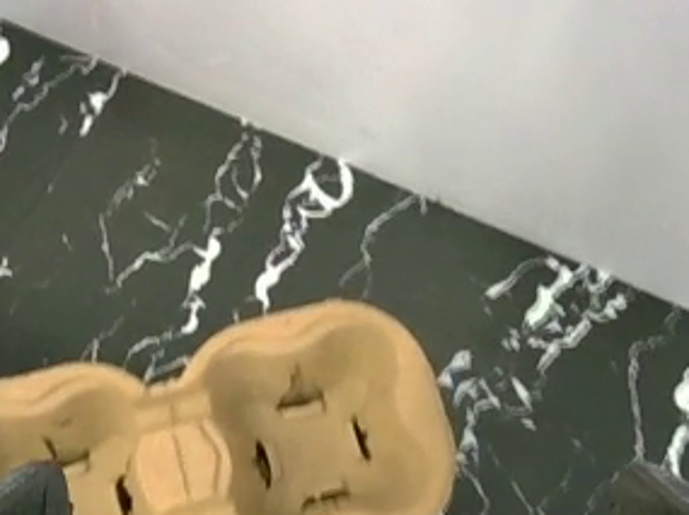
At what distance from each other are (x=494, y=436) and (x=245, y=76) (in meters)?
0.218

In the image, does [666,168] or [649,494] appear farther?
[666,168]

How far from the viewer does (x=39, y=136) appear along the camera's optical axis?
0.516 meters

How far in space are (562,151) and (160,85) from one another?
22.9cm

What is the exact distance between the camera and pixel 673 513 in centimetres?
11.9

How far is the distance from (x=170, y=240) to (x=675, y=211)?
9.73 inches

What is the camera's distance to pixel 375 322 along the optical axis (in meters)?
0.398

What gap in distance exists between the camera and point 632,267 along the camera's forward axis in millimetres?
477

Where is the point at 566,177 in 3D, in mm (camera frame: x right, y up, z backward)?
(101, 36, -437)

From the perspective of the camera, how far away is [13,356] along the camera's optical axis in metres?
0.467

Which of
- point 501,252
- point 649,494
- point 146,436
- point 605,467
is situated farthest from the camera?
point 501,252

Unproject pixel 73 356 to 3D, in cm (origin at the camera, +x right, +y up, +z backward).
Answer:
(-13.4, -4.9, -46.8)

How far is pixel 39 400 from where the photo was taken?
0.381m

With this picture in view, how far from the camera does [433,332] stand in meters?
0.478

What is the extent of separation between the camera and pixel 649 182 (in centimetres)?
41.2

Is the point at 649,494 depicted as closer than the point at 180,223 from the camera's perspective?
Yes

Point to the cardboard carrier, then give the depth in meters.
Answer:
(182, 458), 0.372 meters

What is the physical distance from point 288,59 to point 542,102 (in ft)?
0.410
